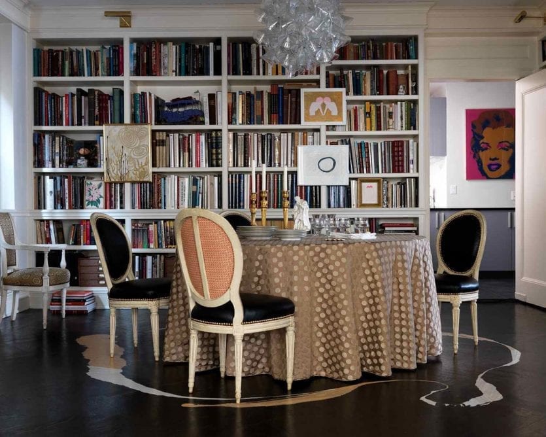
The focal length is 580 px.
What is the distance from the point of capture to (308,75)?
19.1ft

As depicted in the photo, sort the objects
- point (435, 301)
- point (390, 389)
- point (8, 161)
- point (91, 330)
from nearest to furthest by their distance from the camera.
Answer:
point (390, 389) < point (435, 301) < point (91, 330) < point (8, 161)

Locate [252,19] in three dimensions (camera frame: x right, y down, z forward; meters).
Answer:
(-0.21, -2.00, 5.83)

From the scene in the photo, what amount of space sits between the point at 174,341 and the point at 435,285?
1676 millimetres

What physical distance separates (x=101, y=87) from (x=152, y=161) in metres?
1.06

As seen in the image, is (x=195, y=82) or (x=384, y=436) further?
(x=195, y=82)

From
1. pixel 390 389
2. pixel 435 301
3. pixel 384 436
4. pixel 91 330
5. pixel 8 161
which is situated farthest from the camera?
pixel 8 161

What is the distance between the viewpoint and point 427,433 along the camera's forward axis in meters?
2.45

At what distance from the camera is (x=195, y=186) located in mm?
5902

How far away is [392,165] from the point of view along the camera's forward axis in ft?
19.3

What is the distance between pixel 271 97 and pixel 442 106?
12.1 ft

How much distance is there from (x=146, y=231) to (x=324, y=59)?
2951 mm

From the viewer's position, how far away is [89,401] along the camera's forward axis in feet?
9.58

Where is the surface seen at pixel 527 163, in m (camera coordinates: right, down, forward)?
(2.63, -0.57, 5.98)

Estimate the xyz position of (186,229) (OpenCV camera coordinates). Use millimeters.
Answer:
(-456, 60, 3031)

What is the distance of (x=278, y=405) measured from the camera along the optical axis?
2.82 meters

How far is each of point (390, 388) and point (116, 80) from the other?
4.28 m

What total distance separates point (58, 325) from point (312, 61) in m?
3.09

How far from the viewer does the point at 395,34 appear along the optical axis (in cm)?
582

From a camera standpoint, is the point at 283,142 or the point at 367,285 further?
the point at 283,142

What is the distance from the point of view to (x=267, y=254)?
321cm

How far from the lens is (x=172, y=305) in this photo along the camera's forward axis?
3621 millimetres

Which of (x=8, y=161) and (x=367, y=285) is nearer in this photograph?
(x=367, y=285)
